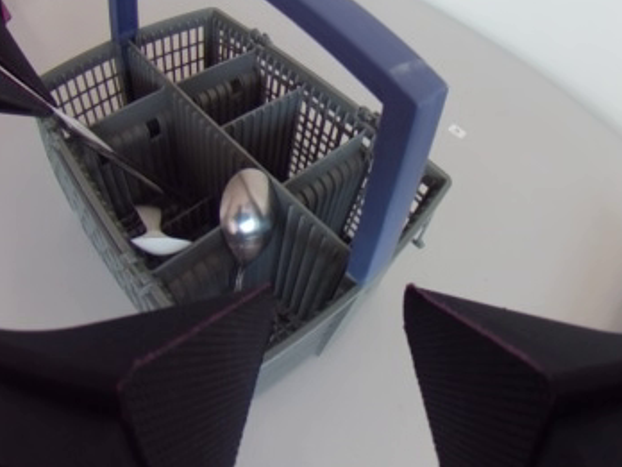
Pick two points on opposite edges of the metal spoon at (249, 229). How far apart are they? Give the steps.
True size ≈ 2.2 cm
Edges: (222, 229), (270, 229)
Size in pixels = 270 − 222 = 48 px
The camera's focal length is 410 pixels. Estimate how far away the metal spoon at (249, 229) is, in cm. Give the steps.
Depth = focal length × true size ÷ size in pixels = 410 × 2.2 ÷ 48 = 18.8 cm
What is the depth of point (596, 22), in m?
0.487
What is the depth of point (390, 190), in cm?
12.1
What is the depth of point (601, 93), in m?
0.541
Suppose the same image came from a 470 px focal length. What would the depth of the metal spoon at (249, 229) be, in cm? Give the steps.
Depth = focal length × true size ÷ size in pixels = 470 × 2.2 ÷ 48 = 21.5 cm
